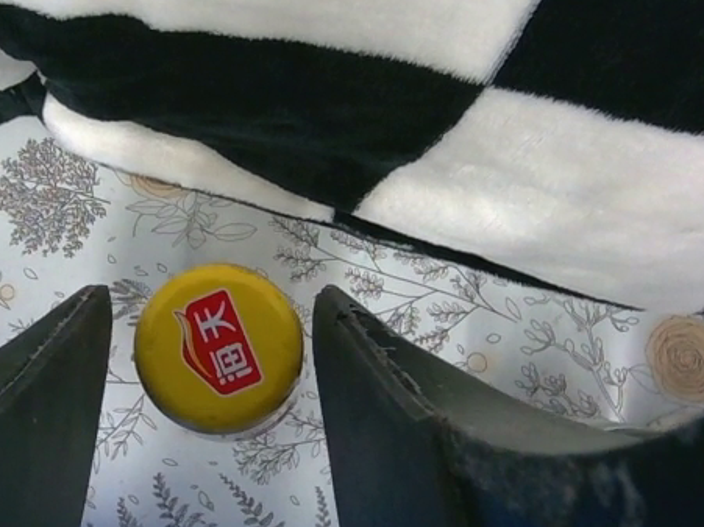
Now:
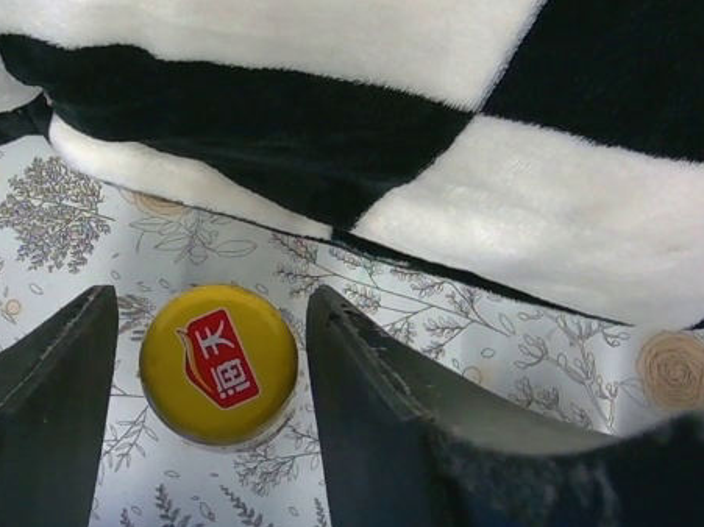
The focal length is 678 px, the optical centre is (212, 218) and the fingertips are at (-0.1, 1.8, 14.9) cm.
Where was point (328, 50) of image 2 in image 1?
[332, 19]
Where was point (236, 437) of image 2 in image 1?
[236, 425]
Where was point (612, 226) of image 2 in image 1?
[626, 206]
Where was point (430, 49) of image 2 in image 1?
[439, 17]
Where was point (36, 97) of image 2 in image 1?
[30, 76]
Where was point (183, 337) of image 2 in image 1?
[181, 319]
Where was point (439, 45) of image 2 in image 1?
[448, 13]
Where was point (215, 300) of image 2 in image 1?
[215, 280]
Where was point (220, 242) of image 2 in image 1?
[220, 225]
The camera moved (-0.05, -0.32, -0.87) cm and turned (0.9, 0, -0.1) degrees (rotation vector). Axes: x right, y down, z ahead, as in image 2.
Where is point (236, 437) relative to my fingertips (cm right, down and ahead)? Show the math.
Same point in image 1: (236, 425)
Lens distortion: small
Corrected for the turn = (236, 425) rotated by (-0.9, 0, 0.1) degrees = (236, 437)
Shift in x = 236 - 236 = 0 px, too small to triangulate
Depth by eye ≈ 13.8 cm
Right of the camera = (x - centre x) * depth / focal length = (236 - 212) * 13.8 / 678 = 0.5 cm
Down from the camera = (y - centre y) * depth / focal length = (437 - 218) * 13.8 / 678 = 4.5 cm
Offset = (right, down, depth) - fingertips = (0.5, 4.5, 13.8) - (-0.1, 1.8, 14.9) = (0.6, 2.7, -1.1) cm
Is that point where the fingertips would close? maybe
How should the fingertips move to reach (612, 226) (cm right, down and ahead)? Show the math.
Same point in image 1: (626, 206)
Lens distortion: small
Corrected for the turn = (626, 206) rotated by (-0.9, 0, 0.1) degrees = (626, 217)
Shift in x = 626 - 612 = 14 px
Pixels from centre = 626 - 212 = 414 px
Depth = (focal length * move right - pixels from centre * move ahead) / shift = (678 * (-0.05) - 414 * (-0.87)) / 14 = (-33.9 - (-360.18)) / 14 = 326.28 / 14 = 23.3 cm
Right of the camera ≈ 13.9 cm
Down from the camera ≈ 0.3 cm
Offset = (right, down, depth) - fingertips = (13.9, 0.3, 23.3) - (-0.1, 1.8, 14.9) = (14.0, -1.5, 8.4) cm
Is that point where the fingertips would close? no
